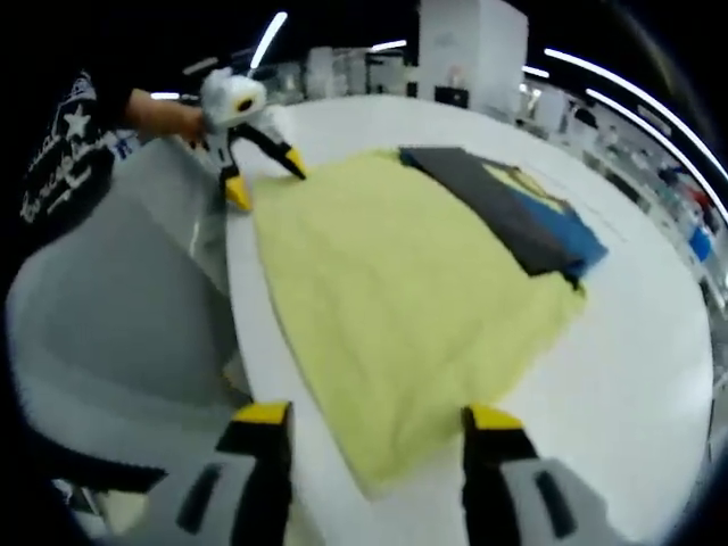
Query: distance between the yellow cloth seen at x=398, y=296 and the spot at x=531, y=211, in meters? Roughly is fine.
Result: Roughly 0.23 meters.
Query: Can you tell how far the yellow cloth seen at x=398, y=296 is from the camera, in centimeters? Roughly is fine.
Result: Roughly 17 centimeters.
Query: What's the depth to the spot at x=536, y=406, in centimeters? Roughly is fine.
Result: Roughly 11 centimeters.
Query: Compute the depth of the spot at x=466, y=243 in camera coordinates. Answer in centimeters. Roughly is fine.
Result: Roughly 20 centimeters.
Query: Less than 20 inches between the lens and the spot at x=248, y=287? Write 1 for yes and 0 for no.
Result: 1
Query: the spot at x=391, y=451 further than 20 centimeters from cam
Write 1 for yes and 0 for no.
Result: 0
